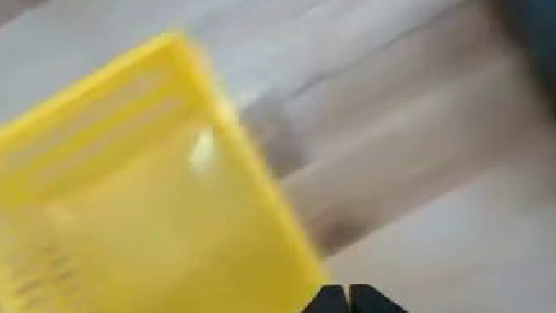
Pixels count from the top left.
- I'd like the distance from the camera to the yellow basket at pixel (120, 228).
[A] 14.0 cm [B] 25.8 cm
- [B]
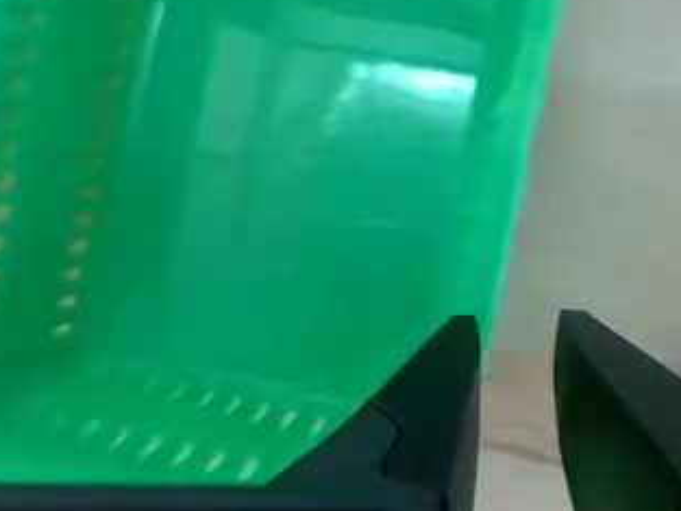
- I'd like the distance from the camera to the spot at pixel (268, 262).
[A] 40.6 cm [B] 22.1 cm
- [B]
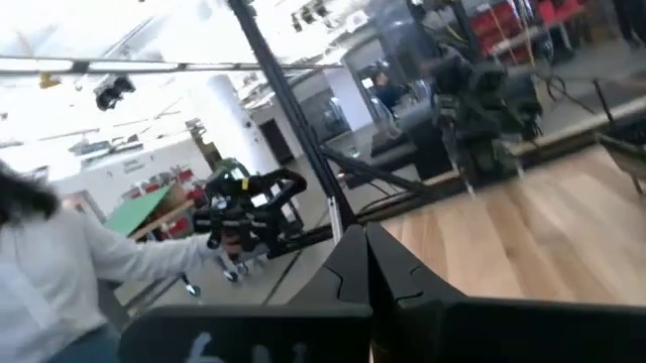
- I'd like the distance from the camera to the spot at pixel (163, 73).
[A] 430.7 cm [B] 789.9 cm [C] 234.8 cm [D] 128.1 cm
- [A]
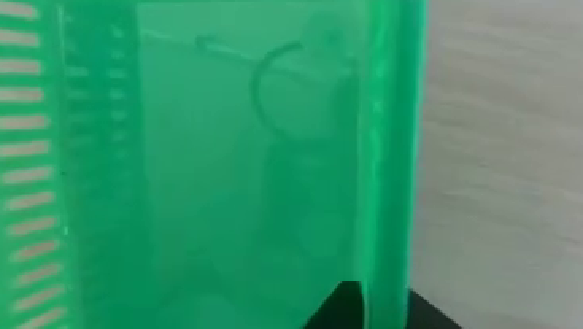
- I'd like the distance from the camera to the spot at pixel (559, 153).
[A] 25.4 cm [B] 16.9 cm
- [B]
